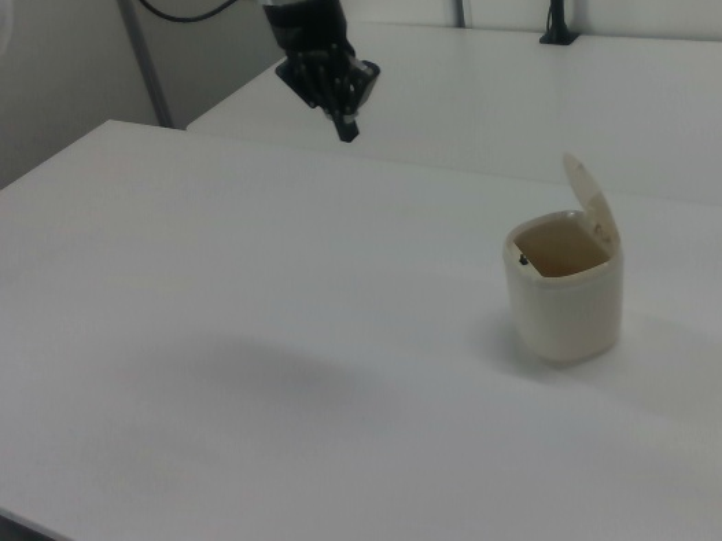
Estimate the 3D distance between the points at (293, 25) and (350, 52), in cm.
6.9
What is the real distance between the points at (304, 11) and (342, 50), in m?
0.059
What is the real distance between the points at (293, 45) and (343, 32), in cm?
5.3
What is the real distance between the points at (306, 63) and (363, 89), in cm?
6.8
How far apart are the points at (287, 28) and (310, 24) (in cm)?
2.4
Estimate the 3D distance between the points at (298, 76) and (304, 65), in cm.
4.2
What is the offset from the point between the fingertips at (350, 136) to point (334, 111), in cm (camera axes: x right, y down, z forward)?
-1.5, -2.5, -2.5
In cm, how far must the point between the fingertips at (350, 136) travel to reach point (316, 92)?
7.1
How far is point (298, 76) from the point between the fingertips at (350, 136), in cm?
8.8
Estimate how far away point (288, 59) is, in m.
0.888
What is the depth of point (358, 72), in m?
0.855
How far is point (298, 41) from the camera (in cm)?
82.5
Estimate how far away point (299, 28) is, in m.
0.815
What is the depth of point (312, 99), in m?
0.909
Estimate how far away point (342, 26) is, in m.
0.841
